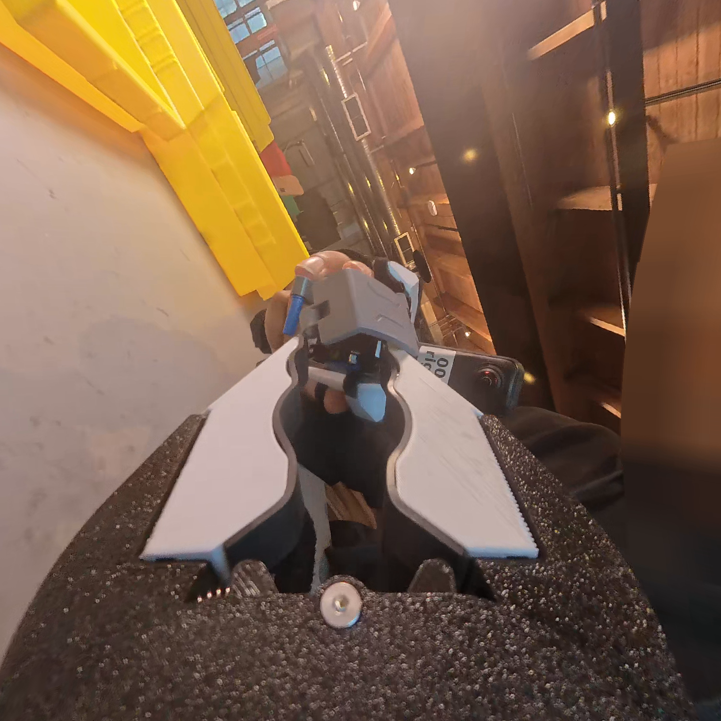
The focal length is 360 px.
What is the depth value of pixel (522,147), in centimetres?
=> 362 centimetres
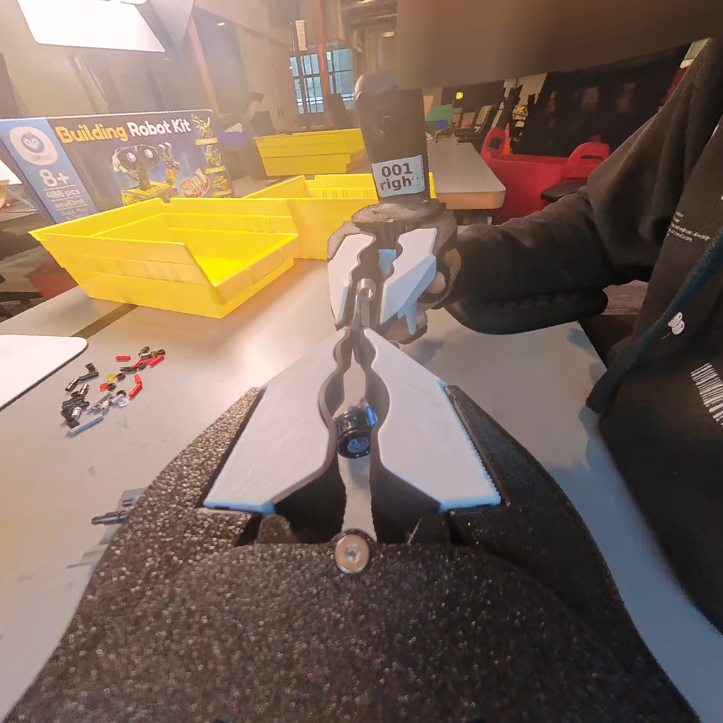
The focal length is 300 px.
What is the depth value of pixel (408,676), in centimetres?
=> 4 centimetres
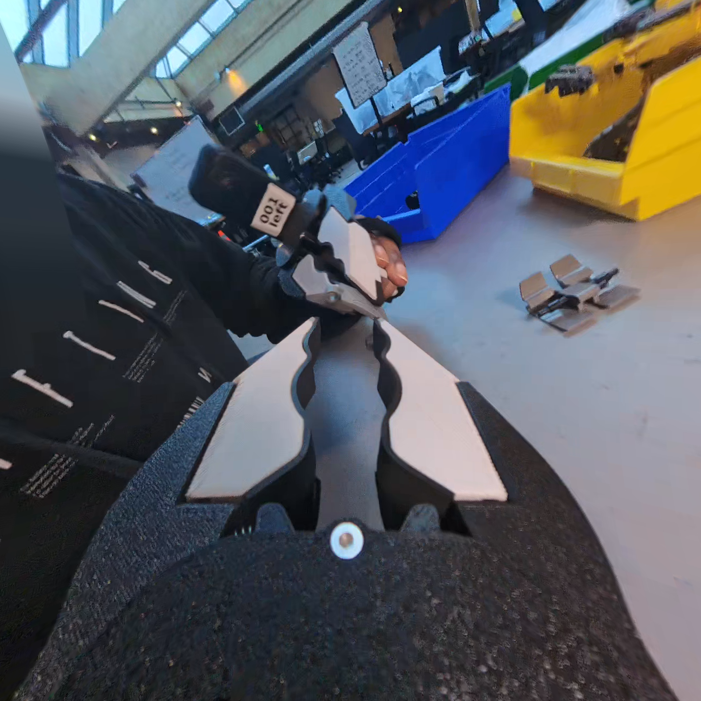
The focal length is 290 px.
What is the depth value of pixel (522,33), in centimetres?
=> 313 centimetres
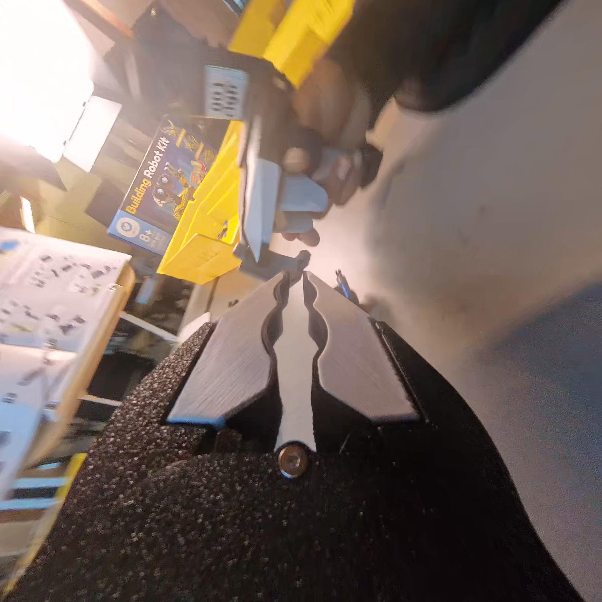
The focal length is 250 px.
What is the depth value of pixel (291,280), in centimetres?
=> 16 centimetres
